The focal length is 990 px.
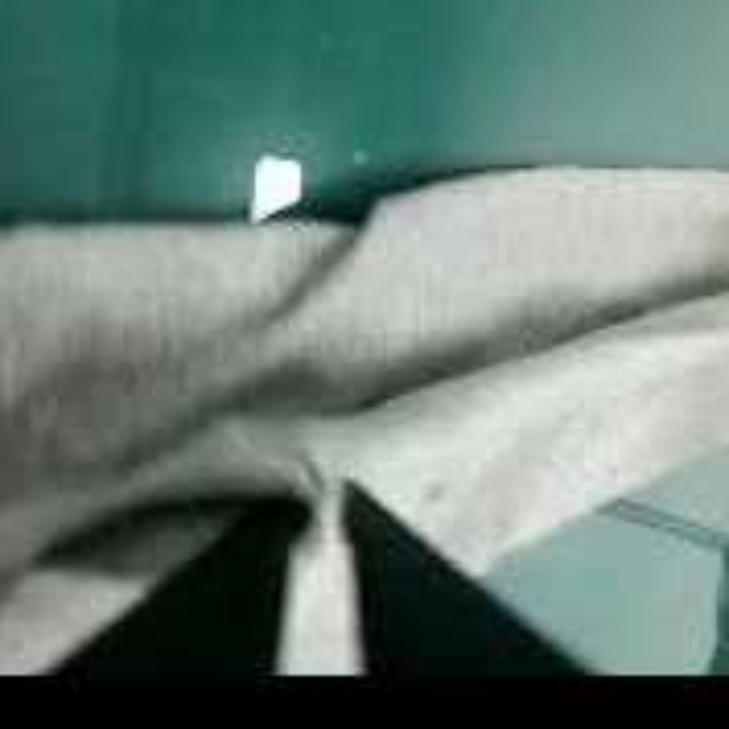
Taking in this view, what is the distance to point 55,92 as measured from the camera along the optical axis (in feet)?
0.766

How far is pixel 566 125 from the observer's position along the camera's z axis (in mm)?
375

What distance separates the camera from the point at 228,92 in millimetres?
269

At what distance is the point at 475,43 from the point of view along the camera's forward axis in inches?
13.19

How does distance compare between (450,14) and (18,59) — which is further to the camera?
(450,14)

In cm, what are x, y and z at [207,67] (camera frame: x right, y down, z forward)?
(-4.2, -8.0, 26.3)

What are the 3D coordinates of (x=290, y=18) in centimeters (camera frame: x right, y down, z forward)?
(-2.1, -9.9, 28.0)

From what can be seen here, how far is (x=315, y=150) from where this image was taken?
0.964 ft

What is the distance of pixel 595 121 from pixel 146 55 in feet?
0.659

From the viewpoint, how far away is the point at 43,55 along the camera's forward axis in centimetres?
23.0

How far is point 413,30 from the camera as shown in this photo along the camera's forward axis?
1.030ft

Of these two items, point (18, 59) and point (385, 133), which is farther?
point (385, 133)

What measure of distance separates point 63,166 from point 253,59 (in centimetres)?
6.6

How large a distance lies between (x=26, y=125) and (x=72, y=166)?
0.049 ft

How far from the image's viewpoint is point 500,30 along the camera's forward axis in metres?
0.342

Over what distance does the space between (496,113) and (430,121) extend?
3.3 centimetres

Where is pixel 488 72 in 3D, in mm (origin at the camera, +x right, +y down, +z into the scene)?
(43, -101, 341)

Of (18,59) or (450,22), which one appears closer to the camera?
(18,59)

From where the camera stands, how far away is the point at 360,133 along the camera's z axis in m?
0.305
